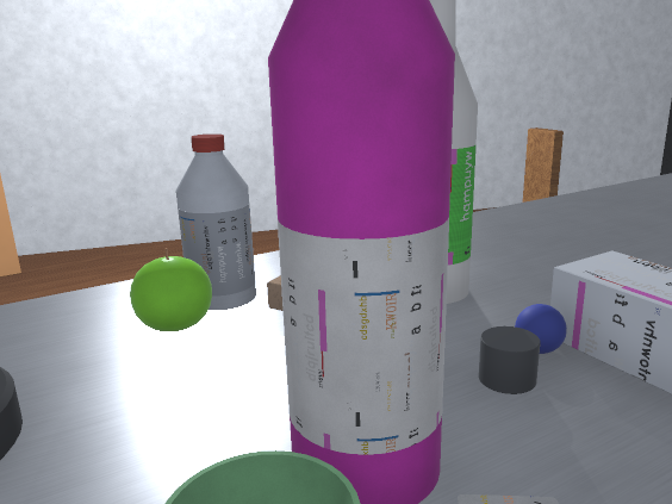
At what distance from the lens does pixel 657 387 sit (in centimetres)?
42.8

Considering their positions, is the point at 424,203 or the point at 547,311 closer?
the point at 424,203

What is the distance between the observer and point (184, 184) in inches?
21.97

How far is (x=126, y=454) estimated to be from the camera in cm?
37.4

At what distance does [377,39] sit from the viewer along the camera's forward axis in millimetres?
245

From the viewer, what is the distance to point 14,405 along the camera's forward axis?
0.389 meters

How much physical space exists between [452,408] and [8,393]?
0.291 m

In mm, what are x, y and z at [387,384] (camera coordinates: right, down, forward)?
(25, 65, 293)

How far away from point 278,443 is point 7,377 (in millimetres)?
188

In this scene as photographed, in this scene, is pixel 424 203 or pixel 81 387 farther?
pixel 81 387

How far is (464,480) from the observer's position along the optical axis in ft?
1.121

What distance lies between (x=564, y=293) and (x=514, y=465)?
181mm

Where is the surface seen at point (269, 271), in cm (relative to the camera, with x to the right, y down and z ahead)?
(-7.5, 2.2, 68.3)

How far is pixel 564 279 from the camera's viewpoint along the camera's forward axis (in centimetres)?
48.3

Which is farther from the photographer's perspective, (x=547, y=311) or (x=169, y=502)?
(x=547, y=311)

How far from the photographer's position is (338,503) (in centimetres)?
29.3
